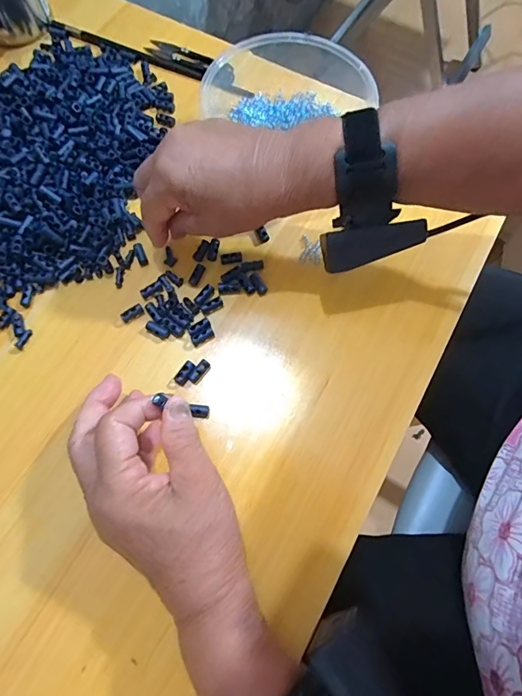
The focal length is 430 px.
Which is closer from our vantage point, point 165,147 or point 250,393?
point 165,147

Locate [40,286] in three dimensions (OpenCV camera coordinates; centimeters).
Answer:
(-18.1, -5.0, 35.0)

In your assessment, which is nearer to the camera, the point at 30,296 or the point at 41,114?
the point at 30,296

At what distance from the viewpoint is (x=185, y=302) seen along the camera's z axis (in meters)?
0.34

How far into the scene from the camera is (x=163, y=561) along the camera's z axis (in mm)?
230

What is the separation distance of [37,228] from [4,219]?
34 mm

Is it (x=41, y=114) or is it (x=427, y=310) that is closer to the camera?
(x=427, y=310)

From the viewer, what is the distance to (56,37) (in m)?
0.44

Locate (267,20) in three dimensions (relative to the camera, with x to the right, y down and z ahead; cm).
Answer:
(1.6, -76.1, 99.0)

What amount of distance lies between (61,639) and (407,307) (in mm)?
334

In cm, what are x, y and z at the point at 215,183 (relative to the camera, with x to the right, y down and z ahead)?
(-2.9, -10.6, 27.4)

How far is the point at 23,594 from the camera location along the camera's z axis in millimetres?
280

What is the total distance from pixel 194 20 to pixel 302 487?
88.6 centimetres

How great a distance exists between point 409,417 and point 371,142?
0.19 metres

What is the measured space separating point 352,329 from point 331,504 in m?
0.13

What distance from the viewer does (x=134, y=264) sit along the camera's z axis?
0.36m

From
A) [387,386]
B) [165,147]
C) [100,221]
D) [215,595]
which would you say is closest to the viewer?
[215,595]

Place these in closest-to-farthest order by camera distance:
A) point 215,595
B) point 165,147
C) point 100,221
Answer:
point 215,595 → point 165,147 → point 100,221

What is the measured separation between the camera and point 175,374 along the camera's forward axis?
0.33 metres

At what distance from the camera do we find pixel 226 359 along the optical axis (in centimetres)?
33.3

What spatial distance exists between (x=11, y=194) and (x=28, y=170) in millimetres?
25

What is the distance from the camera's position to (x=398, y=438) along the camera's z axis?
31.8 cm

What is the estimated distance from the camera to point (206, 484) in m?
0.24
